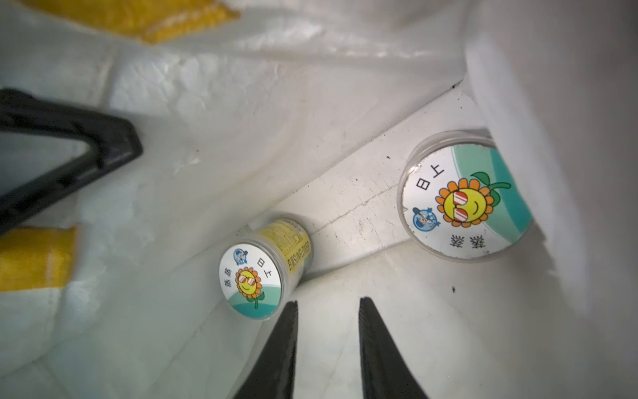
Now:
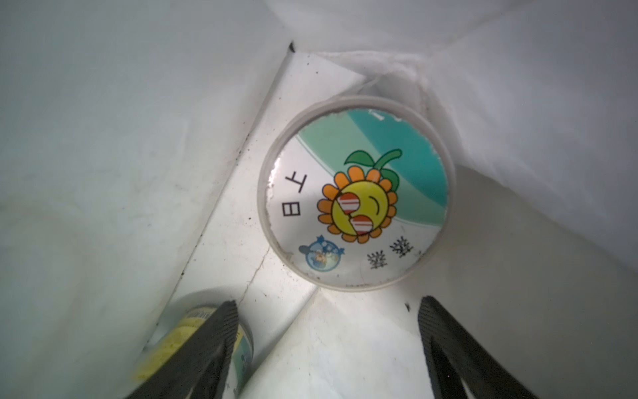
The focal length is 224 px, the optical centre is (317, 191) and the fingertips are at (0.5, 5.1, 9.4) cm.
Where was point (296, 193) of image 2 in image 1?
[431, 176]
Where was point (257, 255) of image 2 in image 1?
[346, 206]
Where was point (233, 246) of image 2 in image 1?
[335, 191]
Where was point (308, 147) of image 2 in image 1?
[455, 156]
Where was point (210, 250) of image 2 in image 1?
[320, 185]
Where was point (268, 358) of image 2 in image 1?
[326, 275]
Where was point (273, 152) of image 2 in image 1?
[431, 148]
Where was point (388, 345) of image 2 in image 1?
[427, 305]
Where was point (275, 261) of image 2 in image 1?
[355, 218]
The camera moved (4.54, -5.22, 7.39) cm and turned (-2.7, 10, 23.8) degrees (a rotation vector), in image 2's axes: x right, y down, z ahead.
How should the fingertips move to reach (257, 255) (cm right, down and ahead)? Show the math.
Same point in image 1: (346, 206)
Lens distortion: small
Without the rotation = (346, 206) rotated by (2.7, -10, -23.8) degrees = (309, 191)
Disparity in y = 191 - 255 = -64 px
Pixels from centre = 191 - 191 = 0 px
Depth = (focal length * move down - pixels from centre * move ahead) / disparity = (224 * (-5.22) - 0 * 7.39) / (-64) = (-1169.28 - 0) / (-64) = -1169.28 / (-64) = 18.3 cm
Right of the camera ~ -5.0 cm
Down from the camera ~ 4.8 cm
From the fingertips = (right, down, depth) - fingertips = (-5.0, 4.8, 18.3) - (0.5, 5.1, 9.4) = (-5.5, -0.3, 8.9) cm
Would closing now pinch that exact spot? no
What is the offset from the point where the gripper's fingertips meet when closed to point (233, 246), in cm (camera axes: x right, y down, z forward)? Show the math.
Same point in image 1: (335, 191)
Lens distortion: small
Without the rotation = (335, 191) rotated by (2.7, -10, -23.8) degrees = (293, 181)
Disparity in y = 181 - 246 = -65 px
Pixels from centre = 181 - 191 = -10 px
Depth = (focal length * move down - pixels from centre * move ahead) / disparity = (224 * (-5.22) - (-10) * 7.39) / (-65) = (-1169.28 - (-73.9)) / (-65) = -1095.38 / (-65) = 16.9 cm
Right of the camera ~ -6.4 cm
Down from the camera ~ 3.8 cm
From the fingertips = (right, down, depth) - fingertips = (-6.4, 3.8, 16.9) - (0.5, 5.1, 9.4) = (-6.9, -1.3, 7.5) cm
Would closing now pinch that exact spot? no
